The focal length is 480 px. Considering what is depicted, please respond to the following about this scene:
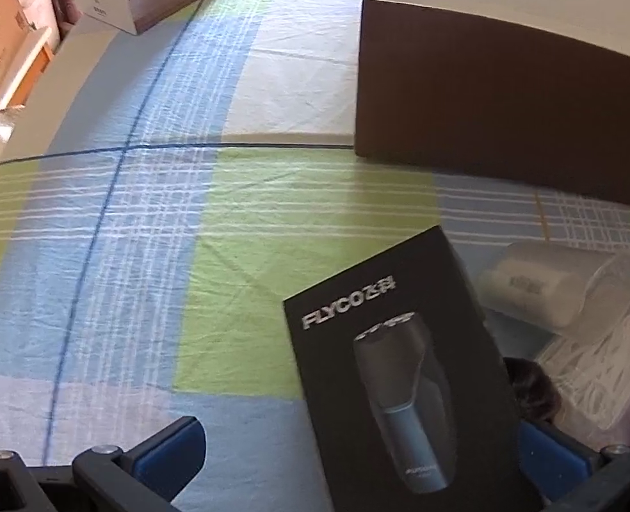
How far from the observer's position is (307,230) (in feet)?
0.940

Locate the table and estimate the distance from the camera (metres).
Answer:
(114,256), 0.281 metres

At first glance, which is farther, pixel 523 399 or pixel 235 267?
pixel 235 267

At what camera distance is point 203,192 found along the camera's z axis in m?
0.305

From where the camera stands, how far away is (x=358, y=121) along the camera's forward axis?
28.6 centimetres

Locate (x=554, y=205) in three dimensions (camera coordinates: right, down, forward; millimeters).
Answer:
(161, -38, 293)

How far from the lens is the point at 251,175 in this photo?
31.1 centimetres

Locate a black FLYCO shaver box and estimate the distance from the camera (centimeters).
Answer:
[396,384], 17.4 centimeters

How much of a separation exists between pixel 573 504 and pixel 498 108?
23.6 centimetres

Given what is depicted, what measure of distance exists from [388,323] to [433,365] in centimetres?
2.6

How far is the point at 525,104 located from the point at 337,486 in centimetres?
22.2

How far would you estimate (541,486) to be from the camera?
108 mm

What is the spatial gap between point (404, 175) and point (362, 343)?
0.506ft

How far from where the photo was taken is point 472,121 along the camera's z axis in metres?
0.265

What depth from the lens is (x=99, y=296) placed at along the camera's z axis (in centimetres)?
26.6

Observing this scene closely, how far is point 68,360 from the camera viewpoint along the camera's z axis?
245mm

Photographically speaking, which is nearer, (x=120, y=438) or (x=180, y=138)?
(x=120, y=438)

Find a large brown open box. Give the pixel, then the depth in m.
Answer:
(563, 110), 0.239 m

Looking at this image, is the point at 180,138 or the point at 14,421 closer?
the point at 14,421

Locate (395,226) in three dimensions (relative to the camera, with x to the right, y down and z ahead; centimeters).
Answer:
(4.9, -1.8, 28.6)
